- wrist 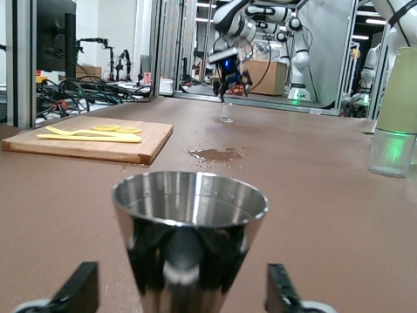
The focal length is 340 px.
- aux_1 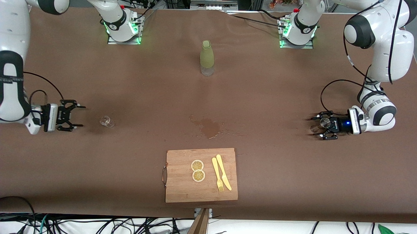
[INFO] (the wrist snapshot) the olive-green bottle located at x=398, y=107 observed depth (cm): 60.7
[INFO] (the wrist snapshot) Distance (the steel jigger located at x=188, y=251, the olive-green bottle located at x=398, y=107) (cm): 62.9
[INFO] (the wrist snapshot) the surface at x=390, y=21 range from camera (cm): 99.2
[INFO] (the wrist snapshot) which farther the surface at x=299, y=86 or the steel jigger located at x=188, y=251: surface at x=299, y=86
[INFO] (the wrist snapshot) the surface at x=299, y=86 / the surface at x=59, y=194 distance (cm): 281.8
